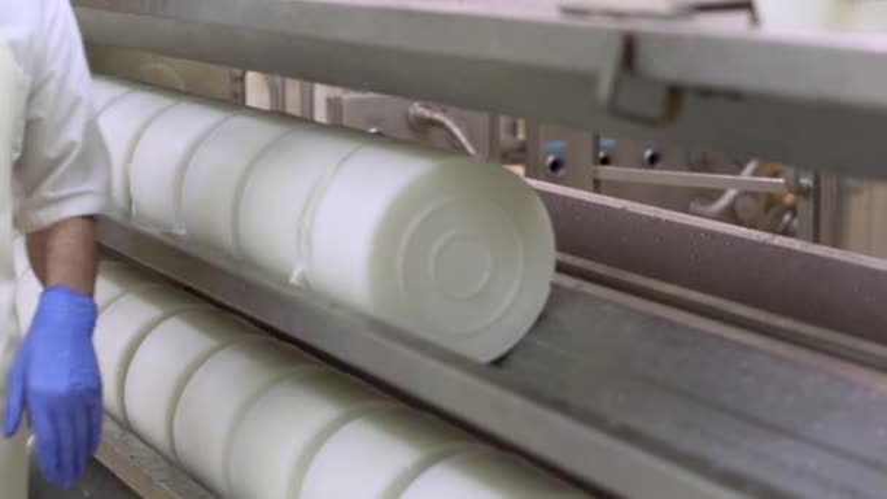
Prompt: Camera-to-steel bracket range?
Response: About 9.4 feet.

